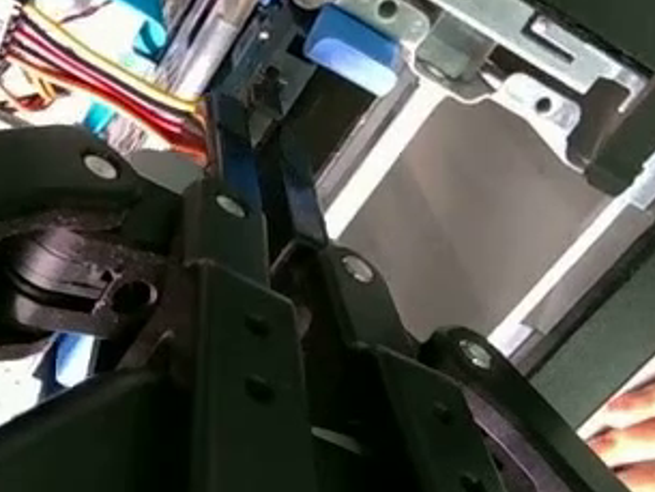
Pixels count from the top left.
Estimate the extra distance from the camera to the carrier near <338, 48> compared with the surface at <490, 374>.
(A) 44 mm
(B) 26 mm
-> B
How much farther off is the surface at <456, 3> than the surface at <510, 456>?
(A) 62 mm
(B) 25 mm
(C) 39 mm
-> B
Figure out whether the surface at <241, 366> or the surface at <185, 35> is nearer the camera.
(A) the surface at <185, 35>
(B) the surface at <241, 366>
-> B
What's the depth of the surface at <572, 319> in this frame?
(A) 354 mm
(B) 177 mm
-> B
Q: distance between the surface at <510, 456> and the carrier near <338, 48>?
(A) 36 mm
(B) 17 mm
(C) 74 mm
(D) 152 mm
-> C
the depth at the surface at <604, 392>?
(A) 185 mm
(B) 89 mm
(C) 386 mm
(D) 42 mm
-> A
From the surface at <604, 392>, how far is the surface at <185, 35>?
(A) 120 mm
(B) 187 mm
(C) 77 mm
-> A
